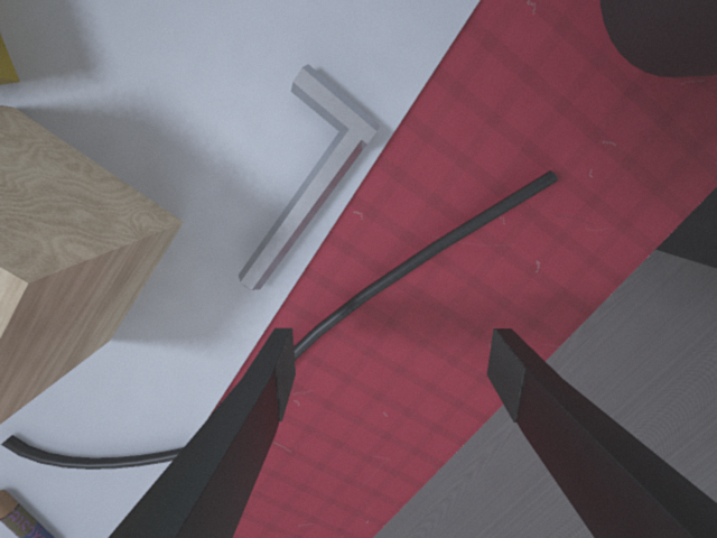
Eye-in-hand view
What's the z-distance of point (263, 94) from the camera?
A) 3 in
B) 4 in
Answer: B) 4 in
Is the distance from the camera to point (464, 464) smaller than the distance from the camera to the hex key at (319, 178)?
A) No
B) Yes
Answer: A) No
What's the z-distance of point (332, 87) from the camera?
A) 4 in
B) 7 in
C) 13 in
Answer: A) 4 in
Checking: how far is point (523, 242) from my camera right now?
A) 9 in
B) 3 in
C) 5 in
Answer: C) 5 in
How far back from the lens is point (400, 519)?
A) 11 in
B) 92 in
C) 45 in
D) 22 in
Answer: D) 22 in
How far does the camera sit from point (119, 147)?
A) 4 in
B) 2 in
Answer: A) 4 in
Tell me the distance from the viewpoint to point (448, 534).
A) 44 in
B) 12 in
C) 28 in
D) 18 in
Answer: D) 18 in
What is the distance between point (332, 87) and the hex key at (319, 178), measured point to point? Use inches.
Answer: 1 in
